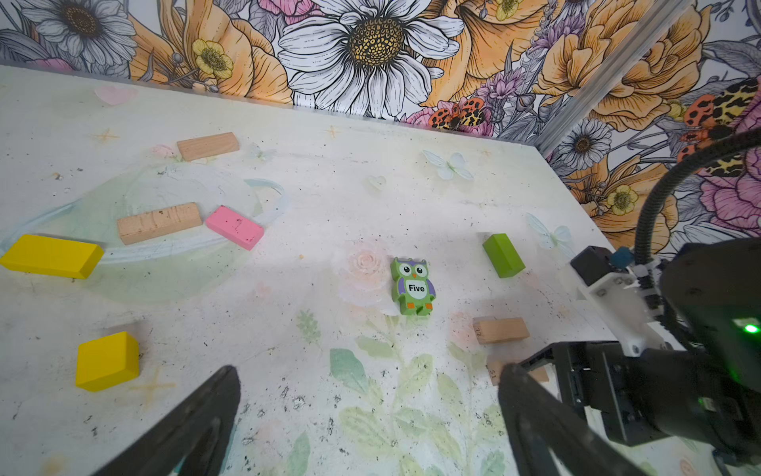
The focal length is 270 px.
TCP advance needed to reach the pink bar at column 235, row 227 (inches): 9
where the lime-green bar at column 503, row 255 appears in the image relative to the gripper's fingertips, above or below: above
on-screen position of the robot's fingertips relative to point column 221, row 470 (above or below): above
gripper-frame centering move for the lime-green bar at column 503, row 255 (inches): 8 to the right, 5 down
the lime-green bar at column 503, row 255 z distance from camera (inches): 16
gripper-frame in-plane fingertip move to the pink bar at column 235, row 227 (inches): 6 to the left, 2 down
